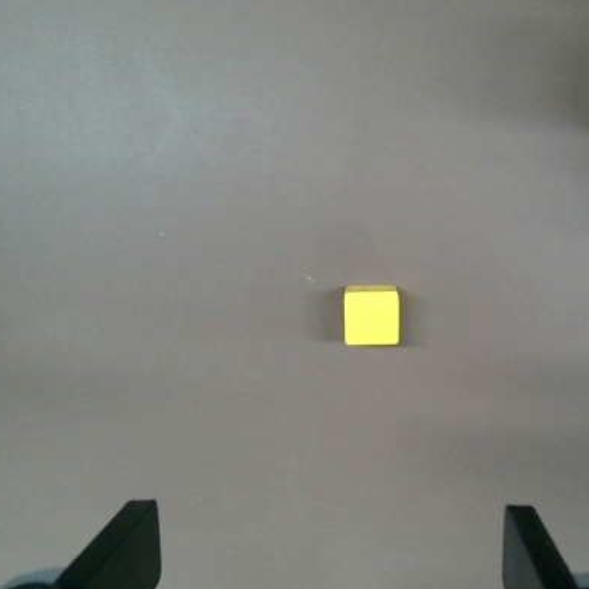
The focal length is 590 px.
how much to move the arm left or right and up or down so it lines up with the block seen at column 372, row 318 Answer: Right 1.2cm, up 0.5cm.
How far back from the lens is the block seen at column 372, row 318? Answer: Approximately 53.8cm.
